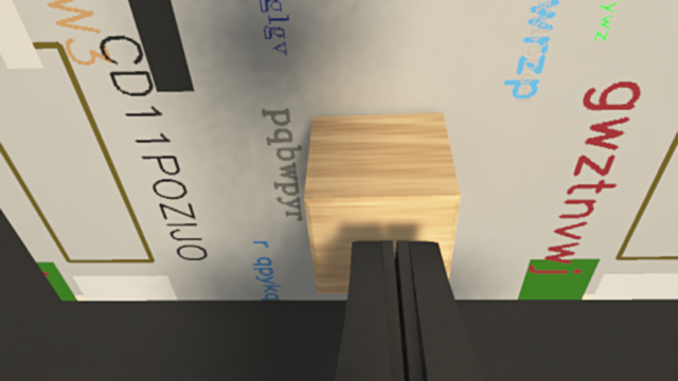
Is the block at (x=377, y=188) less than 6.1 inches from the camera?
Yes.

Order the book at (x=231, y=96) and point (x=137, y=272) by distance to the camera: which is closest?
The book at (x=231, y=96).

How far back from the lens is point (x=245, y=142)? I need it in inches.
About 5.7 inches.

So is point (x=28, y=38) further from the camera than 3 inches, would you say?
Yes.

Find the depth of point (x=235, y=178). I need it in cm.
About 15.5 centimetres.

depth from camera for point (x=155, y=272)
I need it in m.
About 0.186 metres.

